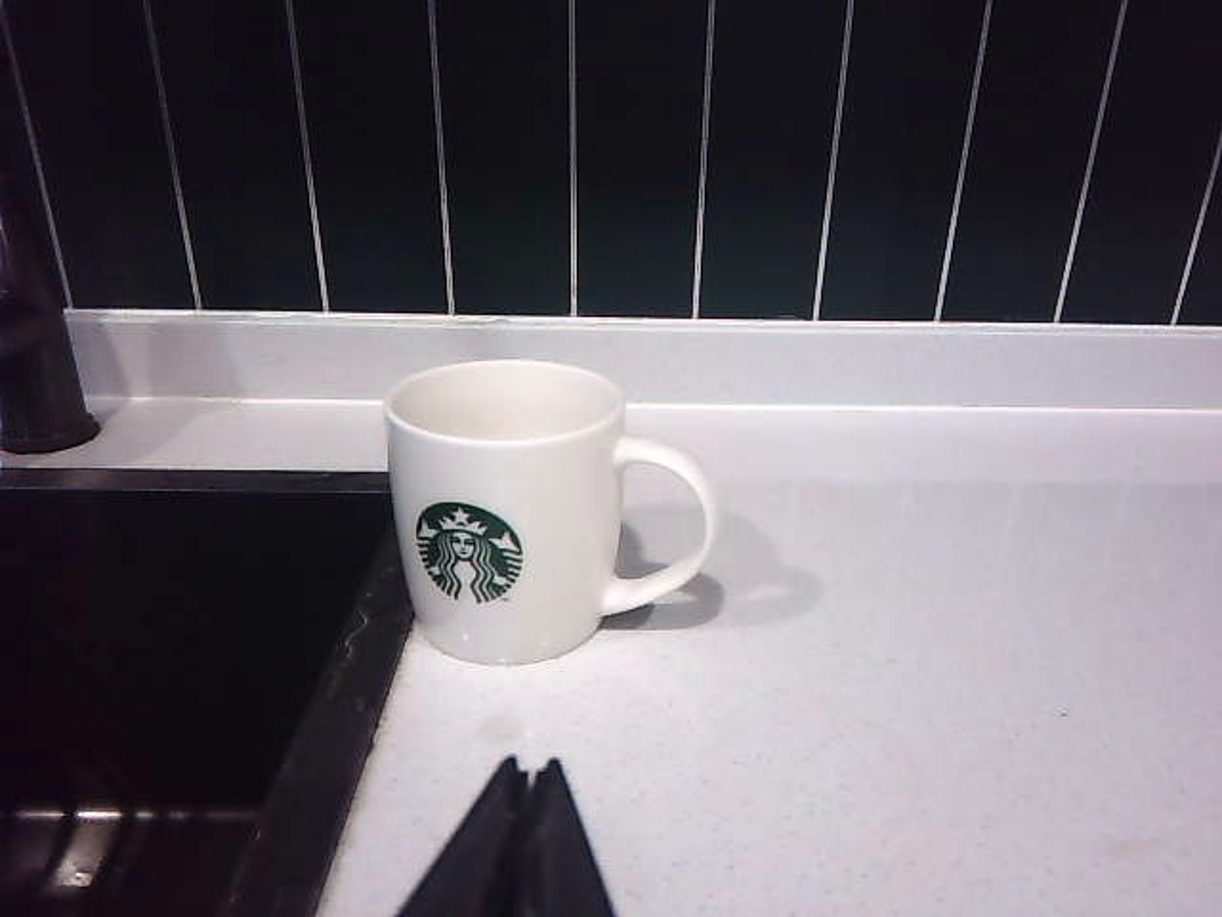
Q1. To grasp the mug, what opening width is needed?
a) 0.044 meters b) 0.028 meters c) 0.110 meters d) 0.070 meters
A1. c) 0.110 meters

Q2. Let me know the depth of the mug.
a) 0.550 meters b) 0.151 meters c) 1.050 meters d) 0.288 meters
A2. d) 0.288 meters

